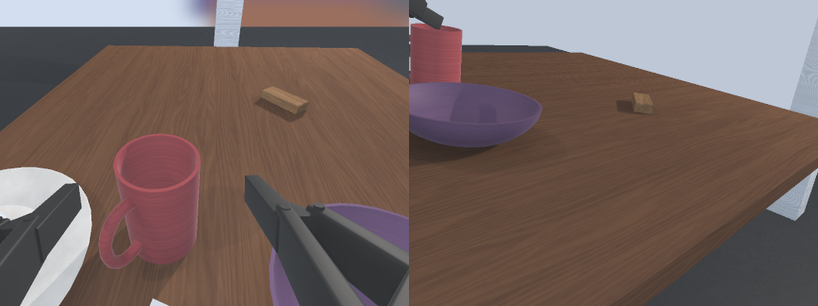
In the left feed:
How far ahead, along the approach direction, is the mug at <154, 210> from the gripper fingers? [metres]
0.026
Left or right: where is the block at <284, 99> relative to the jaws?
right
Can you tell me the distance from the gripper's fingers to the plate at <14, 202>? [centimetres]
23.6
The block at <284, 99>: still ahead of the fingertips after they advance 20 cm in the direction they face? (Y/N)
Y
